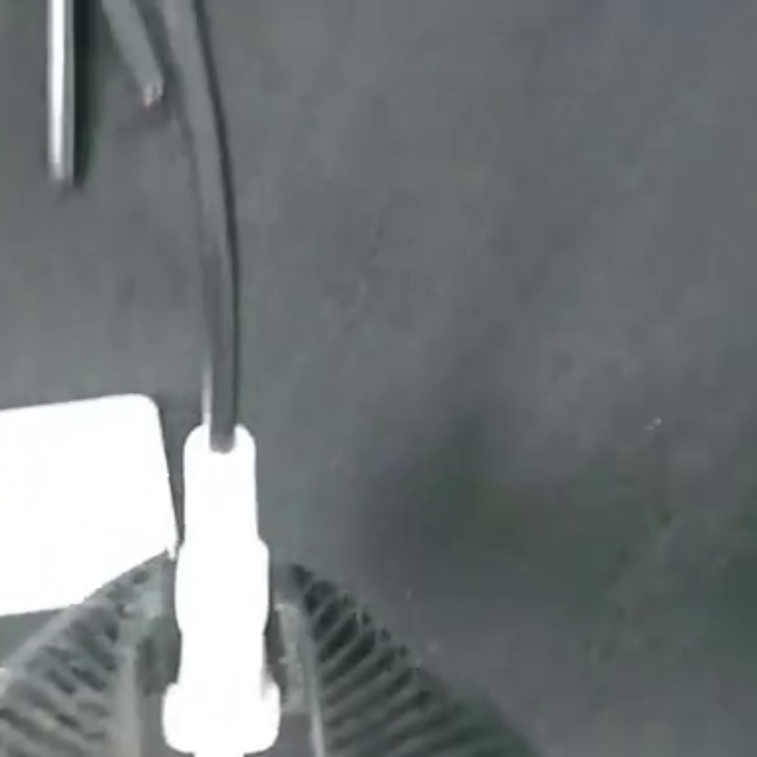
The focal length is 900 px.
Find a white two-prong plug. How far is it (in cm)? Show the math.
Location: (217, 622)
Edges: (173, 602), (269, 602)
Apparent span = 269 - 173 = 96 px
Real span ≈ 1.3 cm
Depth = focal length * real span / apparent span = 900 * 1.3 / 96 = 12.2 cm
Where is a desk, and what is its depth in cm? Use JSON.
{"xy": [593, 301], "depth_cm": 16.0}
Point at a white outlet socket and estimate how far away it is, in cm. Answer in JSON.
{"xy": [6, 505], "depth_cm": 16.5}
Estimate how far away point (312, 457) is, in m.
0.167
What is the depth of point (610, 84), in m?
0.151
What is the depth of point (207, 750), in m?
0.124
